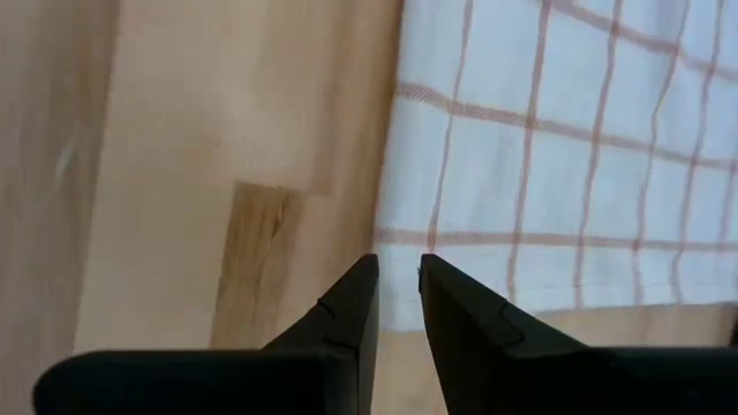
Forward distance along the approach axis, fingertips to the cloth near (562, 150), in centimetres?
12.8 centimetres
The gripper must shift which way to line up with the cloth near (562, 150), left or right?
right
